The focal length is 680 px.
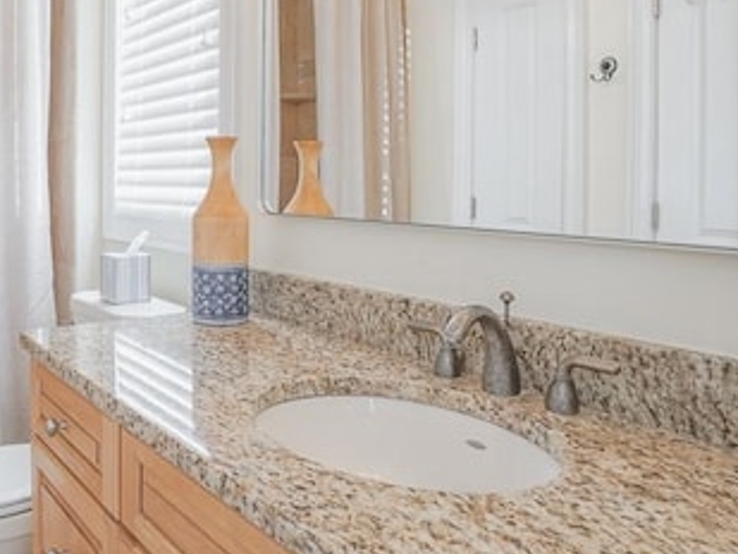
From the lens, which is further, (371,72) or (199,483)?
(371,72)

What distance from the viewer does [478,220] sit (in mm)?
1143

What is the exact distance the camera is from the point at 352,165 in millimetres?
1358

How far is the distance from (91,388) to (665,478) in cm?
74

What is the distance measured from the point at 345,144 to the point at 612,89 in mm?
543

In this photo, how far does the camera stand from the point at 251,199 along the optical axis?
1634 millimetres

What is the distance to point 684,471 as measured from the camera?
0.80 metres

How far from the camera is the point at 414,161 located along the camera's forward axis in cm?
123

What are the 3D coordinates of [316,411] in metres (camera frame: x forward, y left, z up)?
(1.06, 0.09, -0.20)

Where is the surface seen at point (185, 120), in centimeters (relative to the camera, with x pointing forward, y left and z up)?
(188, 53, 45)

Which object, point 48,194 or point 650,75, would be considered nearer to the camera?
point 650,75

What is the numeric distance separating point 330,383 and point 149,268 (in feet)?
3.08

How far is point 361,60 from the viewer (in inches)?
51.7

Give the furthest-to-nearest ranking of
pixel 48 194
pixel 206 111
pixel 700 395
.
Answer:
pixel 48 194 → pixel 206 111 → pixel 700 395

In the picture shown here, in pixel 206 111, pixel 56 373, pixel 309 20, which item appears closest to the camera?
pixel 56 373

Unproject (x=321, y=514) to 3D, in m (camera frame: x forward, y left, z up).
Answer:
(0.64, 0.05, -0.21)

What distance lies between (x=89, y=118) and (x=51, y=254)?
0.49 metres

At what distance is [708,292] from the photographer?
0.92 meters

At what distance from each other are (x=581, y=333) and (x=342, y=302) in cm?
48

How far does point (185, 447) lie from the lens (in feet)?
2.57

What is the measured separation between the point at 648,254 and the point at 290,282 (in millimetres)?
736

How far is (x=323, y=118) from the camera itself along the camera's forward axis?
1.41 metres

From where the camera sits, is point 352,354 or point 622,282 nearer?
point 622,282
